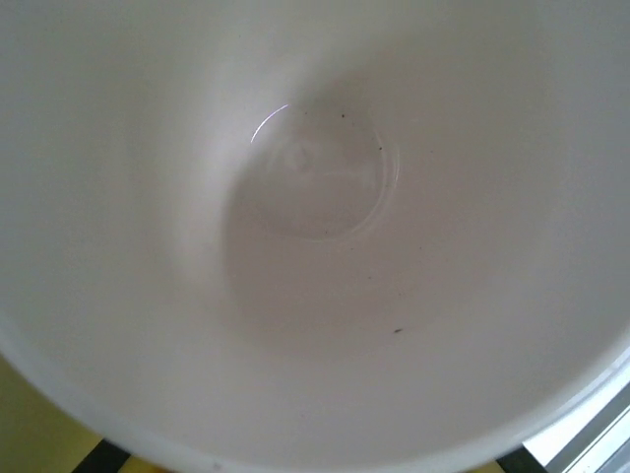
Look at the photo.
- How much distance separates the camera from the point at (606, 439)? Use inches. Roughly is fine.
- 7 inches
